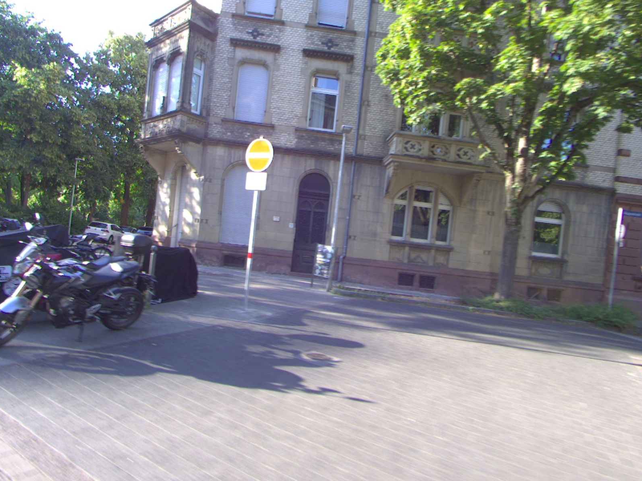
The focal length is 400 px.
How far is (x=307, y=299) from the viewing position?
9.65 metres

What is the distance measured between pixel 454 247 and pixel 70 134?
26116 mm

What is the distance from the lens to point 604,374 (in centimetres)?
587

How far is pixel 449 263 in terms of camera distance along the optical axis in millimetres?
15149

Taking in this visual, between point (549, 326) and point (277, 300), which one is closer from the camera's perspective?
point (277, 300)

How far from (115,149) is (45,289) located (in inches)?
1463

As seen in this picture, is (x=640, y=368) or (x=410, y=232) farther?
(x=410, y=232)

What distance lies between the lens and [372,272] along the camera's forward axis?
14.8 meters

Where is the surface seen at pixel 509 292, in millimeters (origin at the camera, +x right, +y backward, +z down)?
(5614, -11893, 1480)

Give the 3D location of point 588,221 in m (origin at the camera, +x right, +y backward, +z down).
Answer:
(10.44, -15.66, -0.70)

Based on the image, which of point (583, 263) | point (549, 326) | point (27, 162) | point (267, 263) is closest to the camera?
point (549, 326)

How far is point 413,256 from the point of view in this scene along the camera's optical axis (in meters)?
15.1

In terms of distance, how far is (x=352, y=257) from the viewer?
584 inches

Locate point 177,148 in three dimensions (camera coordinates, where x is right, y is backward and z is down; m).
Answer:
(-5.09, -14.03, -3.16)

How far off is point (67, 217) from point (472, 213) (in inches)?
1079

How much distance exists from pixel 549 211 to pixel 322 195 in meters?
8.94

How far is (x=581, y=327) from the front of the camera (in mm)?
10764

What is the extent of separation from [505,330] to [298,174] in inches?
349

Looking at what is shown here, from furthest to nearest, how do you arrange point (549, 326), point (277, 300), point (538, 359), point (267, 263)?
point (267, 263)
point (549, 326)
point (277, 300)
point (538, 359)

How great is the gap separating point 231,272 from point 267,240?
6.15ft

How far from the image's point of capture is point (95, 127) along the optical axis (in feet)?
105

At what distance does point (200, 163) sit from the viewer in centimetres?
1463
